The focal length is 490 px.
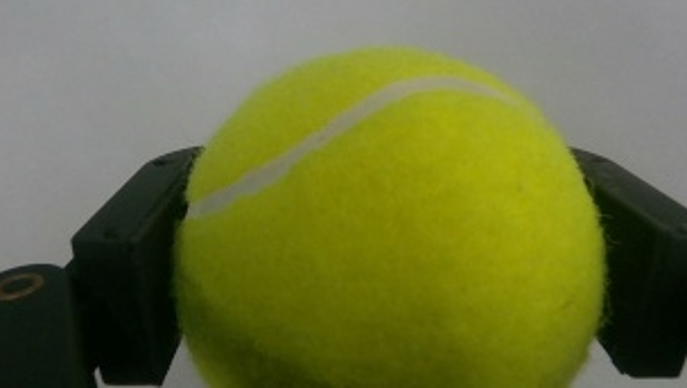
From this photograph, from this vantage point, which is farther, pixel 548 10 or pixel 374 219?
pixel 548 10

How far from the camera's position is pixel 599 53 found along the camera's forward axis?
15.5 cm

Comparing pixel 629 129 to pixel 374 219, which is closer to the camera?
pixel 374 219

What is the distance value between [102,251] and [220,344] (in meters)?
0.022

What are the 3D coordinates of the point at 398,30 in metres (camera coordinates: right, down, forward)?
(0.018, -0.053, 0.158)

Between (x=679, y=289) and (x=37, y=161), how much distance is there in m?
0.174

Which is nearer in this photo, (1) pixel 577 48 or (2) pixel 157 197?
(2) pixel 157 197

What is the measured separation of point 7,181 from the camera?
15.7 cm

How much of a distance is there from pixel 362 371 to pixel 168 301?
3.6 cm

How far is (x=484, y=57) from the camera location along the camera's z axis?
0.513ft

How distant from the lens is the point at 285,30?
16.0 centimetres

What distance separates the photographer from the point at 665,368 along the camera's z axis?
80 mm

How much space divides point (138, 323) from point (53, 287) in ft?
0.043

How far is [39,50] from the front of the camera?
162 mm

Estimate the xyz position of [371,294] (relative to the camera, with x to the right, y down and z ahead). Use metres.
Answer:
(0.004, 0.013, 0.065)

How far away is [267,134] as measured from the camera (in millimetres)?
76

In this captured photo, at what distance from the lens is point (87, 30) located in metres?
0.162

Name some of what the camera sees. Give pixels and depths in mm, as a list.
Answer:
- yellow tennis ball (392, 258): 65 mm
